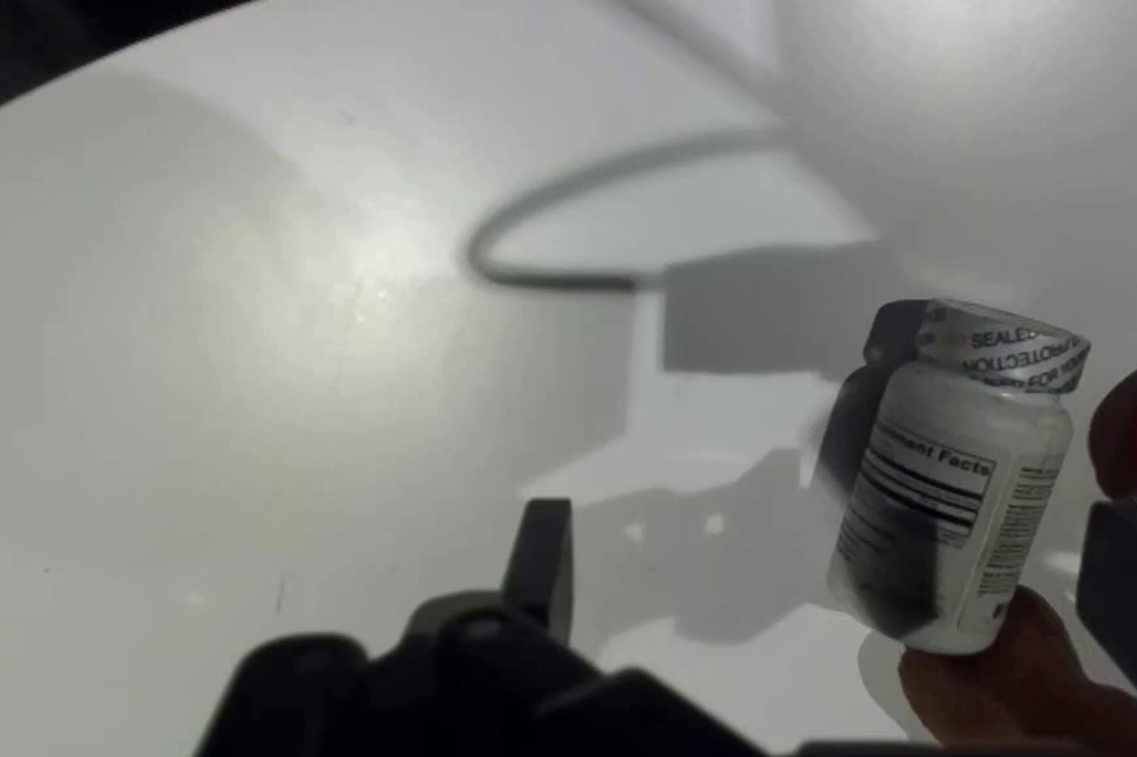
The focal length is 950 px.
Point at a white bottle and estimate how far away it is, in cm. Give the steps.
Pixel: (962, 463)
Opposite edges: (901, 642), (1011, 313)
Size in pixels = sqrt((1011 - 901)^2 + (642 - 313)^2) = 347 px
Actual size ≈ 8.5 cm
Distance = focal length * actual size / size in pixels = 950 * 8.5 / 347 = 23.3 cm
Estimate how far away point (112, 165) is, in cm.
24.8
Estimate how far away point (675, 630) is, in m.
0.28
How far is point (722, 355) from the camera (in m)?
0.26
